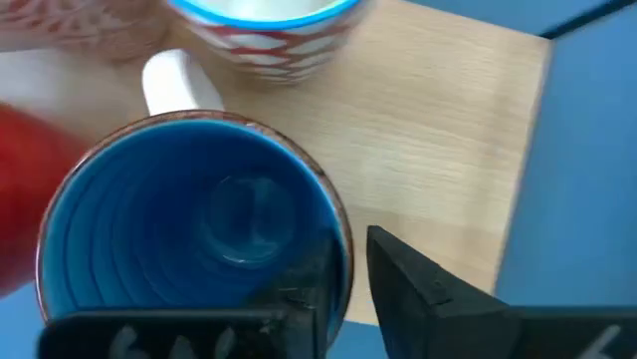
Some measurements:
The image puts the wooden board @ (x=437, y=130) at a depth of 0.20 m.
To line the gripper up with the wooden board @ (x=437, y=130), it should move 0.06 m right and 0.02 m up.
